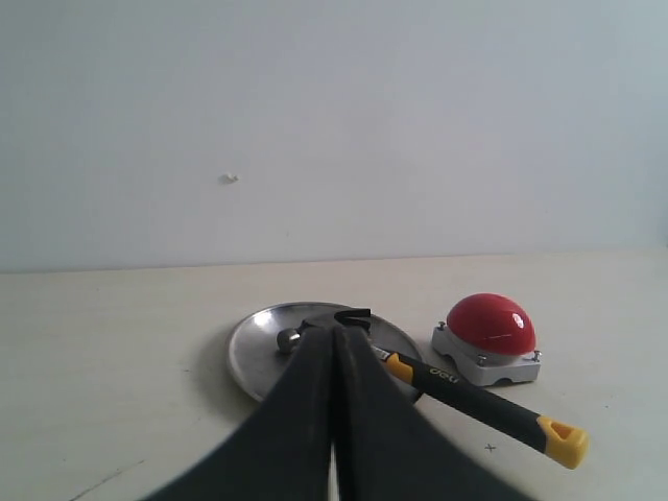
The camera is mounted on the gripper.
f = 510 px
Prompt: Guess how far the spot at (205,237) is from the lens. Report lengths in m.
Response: 0.689 meters

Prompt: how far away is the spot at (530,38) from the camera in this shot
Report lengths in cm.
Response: 73.6 centimeters

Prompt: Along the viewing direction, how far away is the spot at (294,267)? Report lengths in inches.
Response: 28.9 inches

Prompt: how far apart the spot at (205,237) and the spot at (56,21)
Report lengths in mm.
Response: 296 millimeters

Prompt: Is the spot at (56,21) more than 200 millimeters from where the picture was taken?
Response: Yep

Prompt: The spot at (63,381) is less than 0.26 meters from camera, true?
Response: Nope

